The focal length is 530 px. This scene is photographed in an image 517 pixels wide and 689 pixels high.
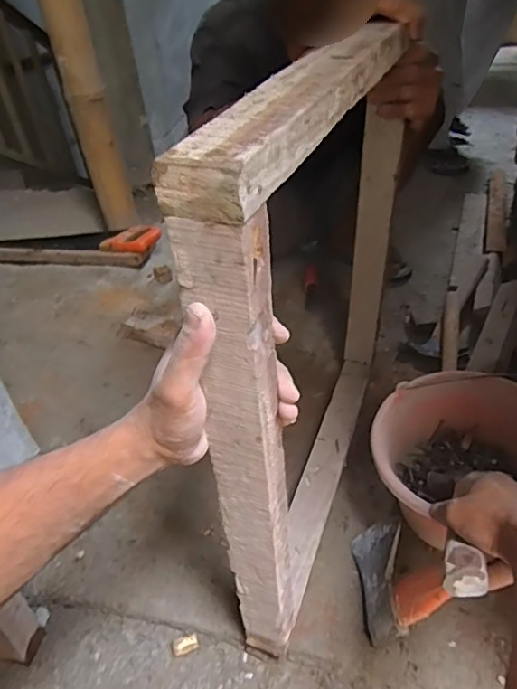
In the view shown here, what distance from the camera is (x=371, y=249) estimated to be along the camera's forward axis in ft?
2.748

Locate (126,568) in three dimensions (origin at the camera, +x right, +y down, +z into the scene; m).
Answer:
(-0.188, 0.317, 0.747)

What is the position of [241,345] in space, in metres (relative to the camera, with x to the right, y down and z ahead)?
(-0.011, 0.001, 0.350)

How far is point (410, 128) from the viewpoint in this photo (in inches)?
28.96

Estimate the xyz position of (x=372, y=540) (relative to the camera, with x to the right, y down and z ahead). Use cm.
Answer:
(15.5, 26.6, 71.6)

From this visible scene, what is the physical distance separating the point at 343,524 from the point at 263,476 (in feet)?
1.313

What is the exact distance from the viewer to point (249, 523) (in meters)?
0.480

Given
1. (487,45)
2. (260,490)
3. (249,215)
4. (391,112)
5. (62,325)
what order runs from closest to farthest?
(249,215)
(260,490)
(391,112)
(62,325)
(487,45)

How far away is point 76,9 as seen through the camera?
1.147 m

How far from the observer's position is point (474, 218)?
4.475ft

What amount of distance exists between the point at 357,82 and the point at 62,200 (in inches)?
56.45

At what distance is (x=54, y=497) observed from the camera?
0.356m

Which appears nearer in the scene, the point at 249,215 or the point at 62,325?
the point at 249,215

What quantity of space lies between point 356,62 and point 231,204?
0.826ft

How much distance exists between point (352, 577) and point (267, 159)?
601mm

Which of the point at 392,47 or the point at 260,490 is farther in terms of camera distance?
the point at 392,47

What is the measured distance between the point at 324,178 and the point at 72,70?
613mm

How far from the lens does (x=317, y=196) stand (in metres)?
1.193

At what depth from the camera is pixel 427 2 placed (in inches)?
54.41

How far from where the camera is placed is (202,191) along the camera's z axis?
28.9 cm

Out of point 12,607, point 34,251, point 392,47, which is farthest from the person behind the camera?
point 34,251

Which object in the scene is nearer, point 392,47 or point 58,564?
point 392,47

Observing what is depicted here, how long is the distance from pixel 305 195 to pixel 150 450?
924mm
